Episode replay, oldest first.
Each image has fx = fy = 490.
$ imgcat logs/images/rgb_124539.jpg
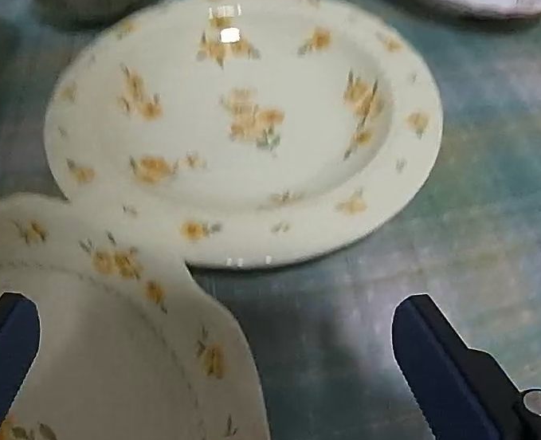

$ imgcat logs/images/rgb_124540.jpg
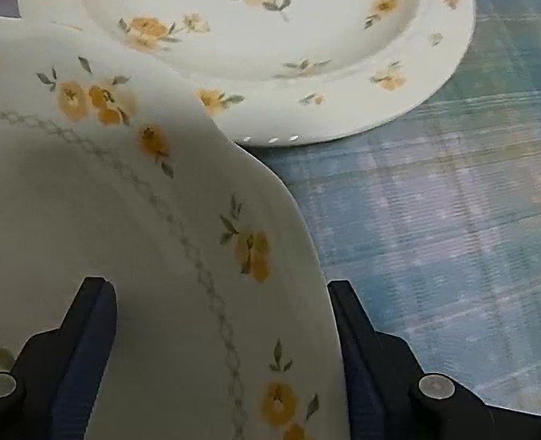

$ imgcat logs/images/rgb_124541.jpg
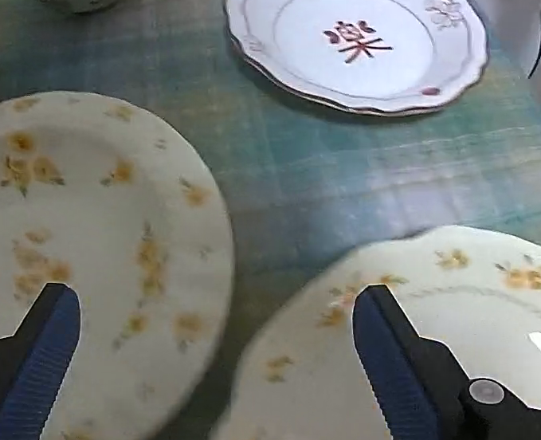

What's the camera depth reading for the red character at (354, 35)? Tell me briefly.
Approximately 31.8 centimeters.
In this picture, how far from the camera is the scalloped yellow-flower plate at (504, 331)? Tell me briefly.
Looks like 21.1 centimeters.
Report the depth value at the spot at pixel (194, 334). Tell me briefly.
19.2 centimeters or so.
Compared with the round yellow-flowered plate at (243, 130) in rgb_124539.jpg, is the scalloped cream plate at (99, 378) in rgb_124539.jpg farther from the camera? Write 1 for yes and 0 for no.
0
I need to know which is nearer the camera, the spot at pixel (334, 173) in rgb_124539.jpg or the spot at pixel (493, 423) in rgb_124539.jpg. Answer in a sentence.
The spot at pixel (493, 423) in rgb_124539.jpg sits closer.
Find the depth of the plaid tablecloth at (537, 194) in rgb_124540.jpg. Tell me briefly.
Somewhere near 19.6 centimeters.
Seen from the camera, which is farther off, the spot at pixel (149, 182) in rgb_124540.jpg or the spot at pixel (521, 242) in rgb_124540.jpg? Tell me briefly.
The spot at pixel (521, 242) in rgb_124540.jpg.
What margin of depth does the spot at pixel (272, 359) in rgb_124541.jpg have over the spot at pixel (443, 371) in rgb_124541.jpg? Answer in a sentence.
I'd say 10.3 centimeters.
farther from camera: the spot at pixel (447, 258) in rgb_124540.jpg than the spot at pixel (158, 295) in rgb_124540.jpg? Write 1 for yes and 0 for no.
1
